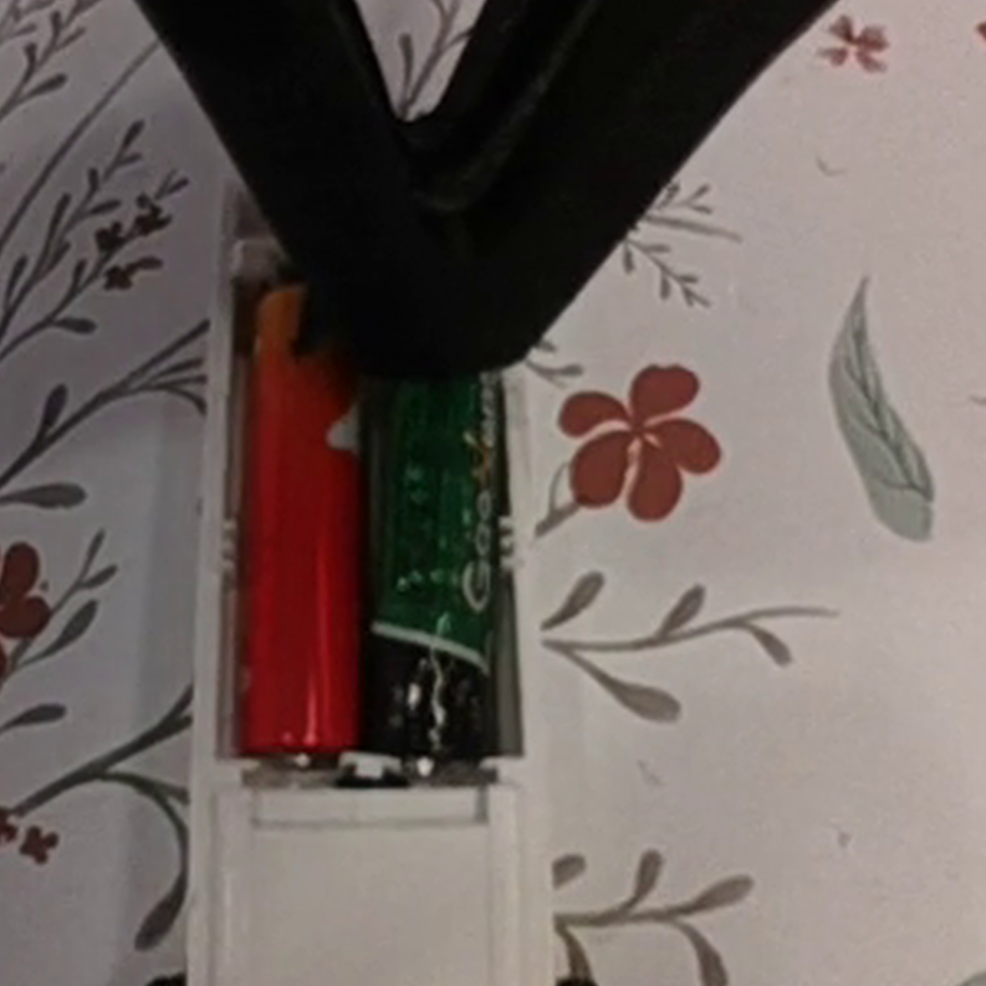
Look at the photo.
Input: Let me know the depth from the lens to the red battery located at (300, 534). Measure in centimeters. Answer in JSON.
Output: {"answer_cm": 9.4}
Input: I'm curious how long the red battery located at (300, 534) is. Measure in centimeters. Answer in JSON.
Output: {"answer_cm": 3.5}
